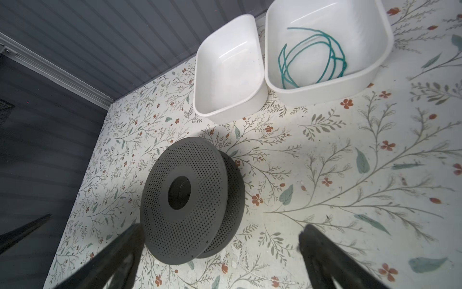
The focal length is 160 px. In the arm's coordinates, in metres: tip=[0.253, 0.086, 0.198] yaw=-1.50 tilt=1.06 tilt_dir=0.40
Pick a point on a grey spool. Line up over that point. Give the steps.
Grey spool: at (180, 232)
Spot straight below the gripper: (286, 234)
Offset right in the picture ≈ -0.143 m
Offset up in the picture ≈ 0.005 m
Picture right, in the arm's axes = (cos(yaw), sin(yaw)) = (cos(-1.50), sin(-1.50)) = (0.071, -0.997)
Picture up, in the arm's axes = (-sin(yaw), cos(yaw)) = (0.997, 0.071)
Move = offset right × picture right + offset up × picture up = -0.143 × (0.071, -0.997) + 0.005 × (0.997, 0.071) = (-0.005, 0.143) m
Goal = tip + move = (0.253, 0.086) + (-0.005, 0.143) = (0.248, 0.229) m
Length of the move = √((-0.005)² + 0.143²) = 0.143 m
Lined up before moving (within 0.02 m)? 0.143 ≥ 0.02, so no
